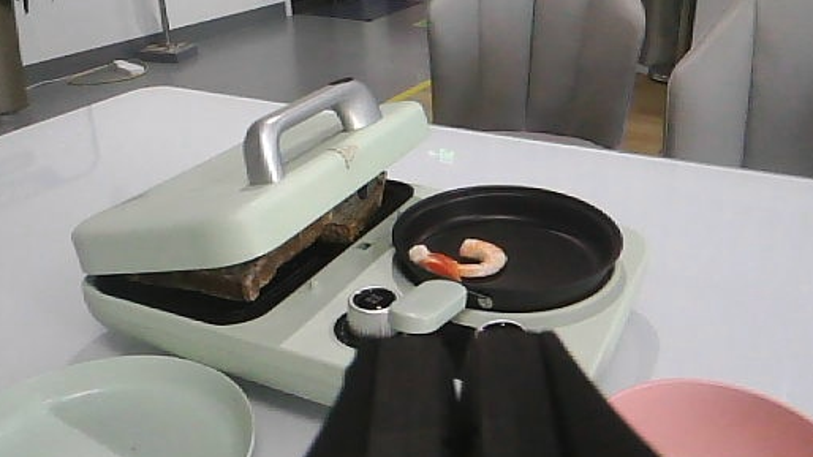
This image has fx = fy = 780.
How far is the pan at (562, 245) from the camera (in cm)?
53.6
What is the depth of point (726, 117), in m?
1.257
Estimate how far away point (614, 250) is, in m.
0.534
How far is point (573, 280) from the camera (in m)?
0.537
